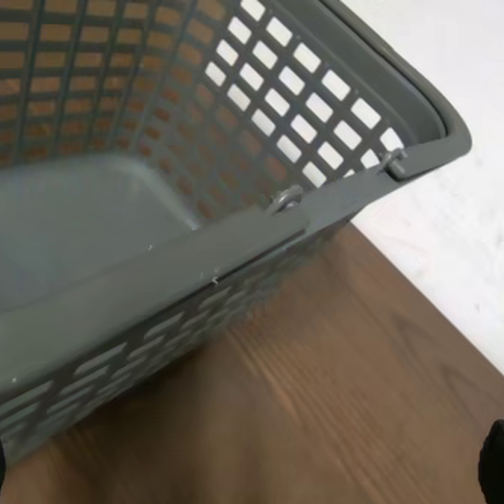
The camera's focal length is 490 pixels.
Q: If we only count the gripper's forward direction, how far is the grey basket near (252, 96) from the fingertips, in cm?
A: 39.2 cm
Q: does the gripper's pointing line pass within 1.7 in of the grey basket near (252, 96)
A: Yes
